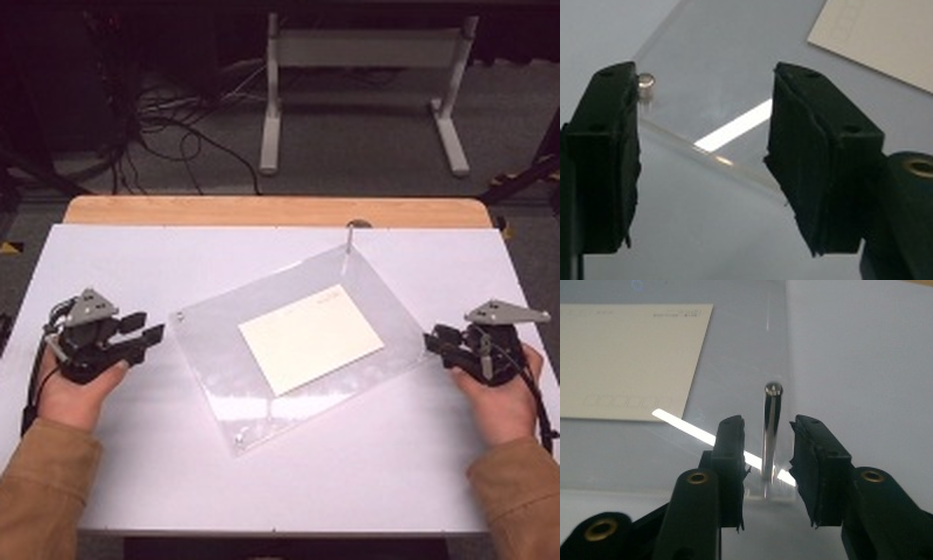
less depth (pixel column 741, row 68 vs pixel column 737, row 239) ... pixel column 737, row 239
less depth (pixel column 753, row 96 vs pixel column 788, row 273) ... pixel column 788, row 273
less depth (pixel column 686, row 50 vs pixel column 650, row 217) ... pixel column 650, row 217
real distance pixel column 614, row 217 to pixel column 788, row 273 ... 9.5 centimeters
measured depth of pixel column 614, row 217 ... 8.2 centimeters
3D dist pixel column 737, row 239 to pixel column 753, row 96 ... 6.9 centimeters
line length pixel column 741, row 68 to pixel column 686, row 50 ... 2.9 centimeters
